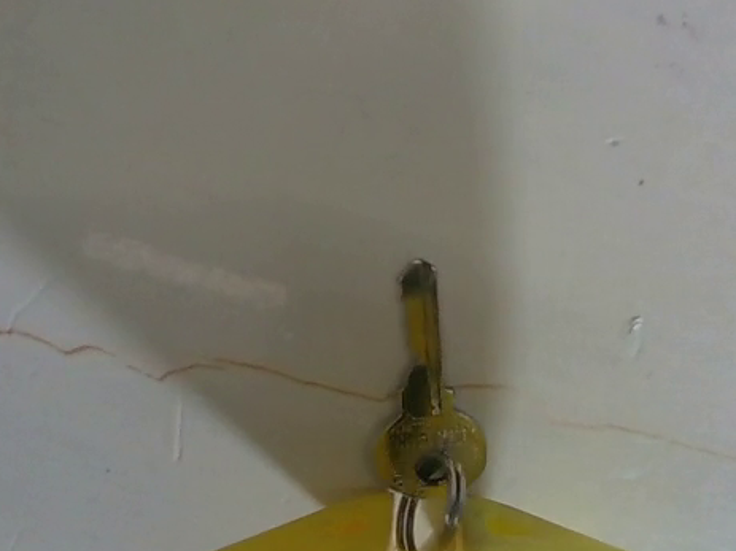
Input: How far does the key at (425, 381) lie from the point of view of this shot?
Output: about 8.5 centimeters
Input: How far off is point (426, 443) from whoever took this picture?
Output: about 8.5 centimeters
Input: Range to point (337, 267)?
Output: about 8.3 centimeters
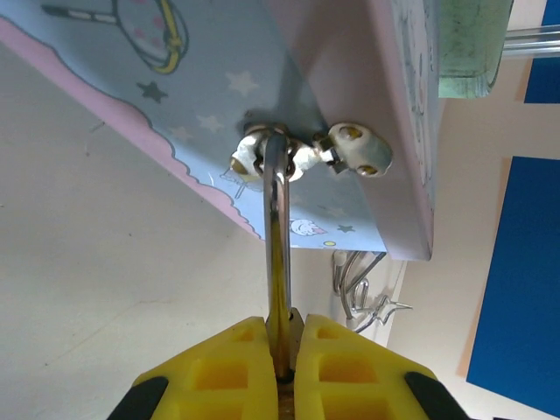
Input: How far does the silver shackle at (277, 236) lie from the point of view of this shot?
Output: about 7.3 centimeters
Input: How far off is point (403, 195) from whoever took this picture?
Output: about 9.2 centimeters
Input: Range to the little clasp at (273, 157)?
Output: about 7.4 centimeters
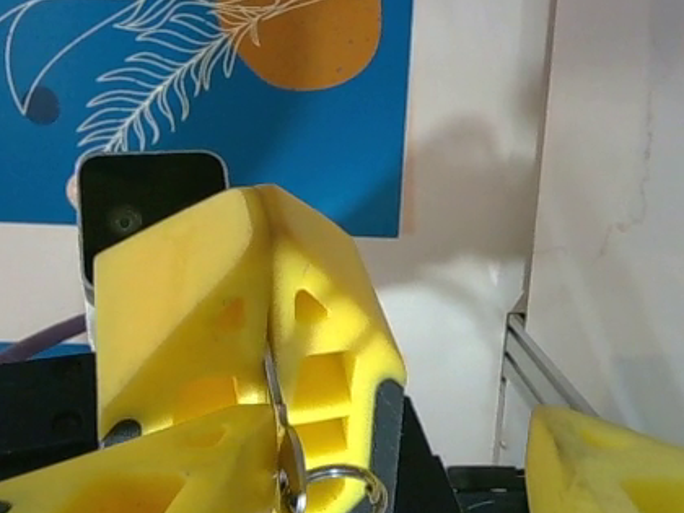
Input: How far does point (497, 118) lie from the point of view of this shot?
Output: about 63.9 centimeters
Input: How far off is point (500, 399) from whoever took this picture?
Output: about 71.1 centimeters
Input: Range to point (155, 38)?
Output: about 61.9 centimeters
